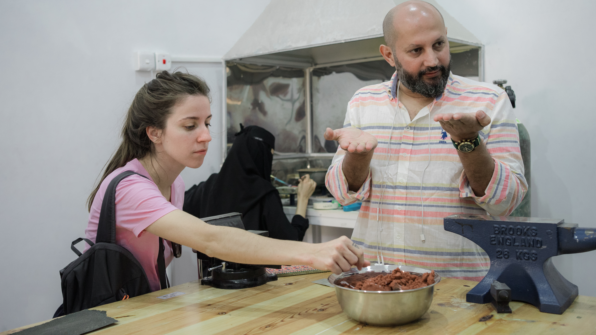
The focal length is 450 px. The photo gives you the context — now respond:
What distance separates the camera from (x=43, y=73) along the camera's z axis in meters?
2.67

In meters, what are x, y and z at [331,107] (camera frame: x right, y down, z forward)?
(0.26, -0.46, 3.48)

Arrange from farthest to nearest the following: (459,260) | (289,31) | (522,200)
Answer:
(289,31) → (522,200) → (459,260)

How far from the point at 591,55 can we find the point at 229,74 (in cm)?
225

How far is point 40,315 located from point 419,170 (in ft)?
7.87

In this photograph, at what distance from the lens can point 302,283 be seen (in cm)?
148

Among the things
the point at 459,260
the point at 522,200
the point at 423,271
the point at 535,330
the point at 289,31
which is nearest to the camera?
the point at 535,330

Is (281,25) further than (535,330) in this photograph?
Yes

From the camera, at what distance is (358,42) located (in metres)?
2.84

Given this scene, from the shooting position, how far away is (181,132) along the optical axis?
62.4 inches

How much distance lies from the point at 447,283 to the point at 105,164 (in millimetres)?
2130

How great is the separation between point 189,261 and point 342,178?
2074 mm

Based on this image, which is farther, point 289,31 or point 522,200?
point 289,31

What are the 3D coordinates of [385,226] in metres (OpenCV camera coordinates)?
(0.32, 0.22, 1.67)

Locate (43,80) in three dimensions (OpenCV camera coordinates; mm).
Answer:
(-1498, -512, 2672)

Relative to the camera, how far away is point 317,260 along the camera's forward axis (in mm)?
1170

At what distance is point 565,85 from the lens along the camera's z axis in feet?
8.12

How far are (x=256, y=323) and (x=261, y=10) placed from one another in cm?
302

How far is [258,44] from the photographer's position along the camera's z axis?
119 inches

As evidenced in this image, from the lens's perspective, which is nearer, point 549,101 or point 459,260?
point 459,260

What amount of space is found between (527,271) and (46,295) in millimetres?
2650

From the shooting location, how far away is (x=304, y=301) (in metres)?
1.29

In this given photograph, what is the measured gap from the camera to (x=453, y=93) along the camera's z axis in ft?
5.45
